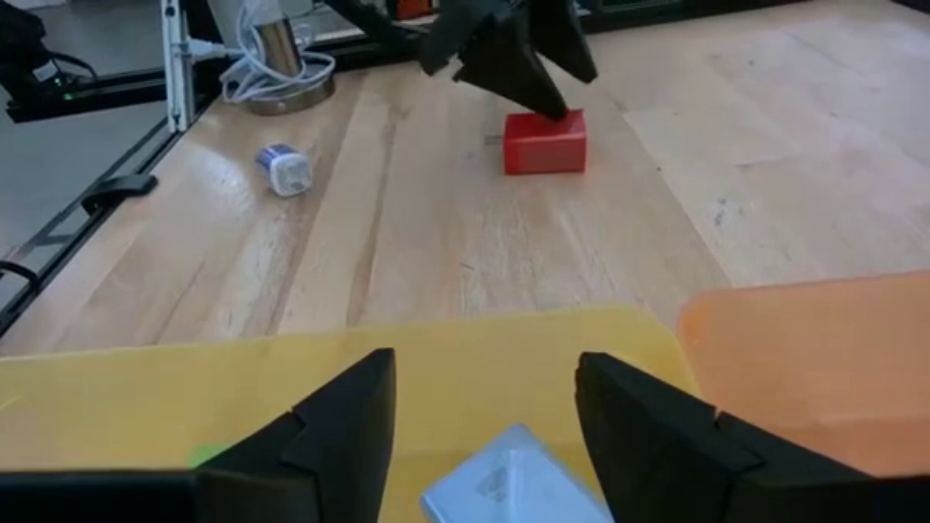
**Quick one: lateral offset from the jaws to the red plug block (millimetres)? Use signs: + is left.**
-61

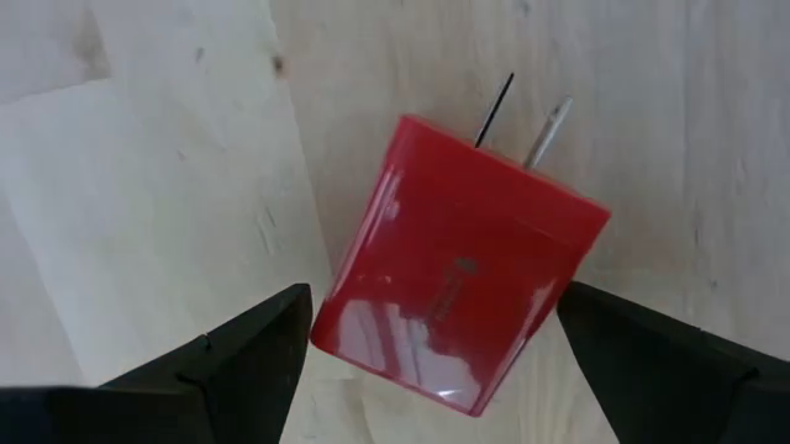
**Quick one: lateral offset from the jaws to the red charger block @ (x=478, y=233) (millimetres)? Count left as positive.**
-7

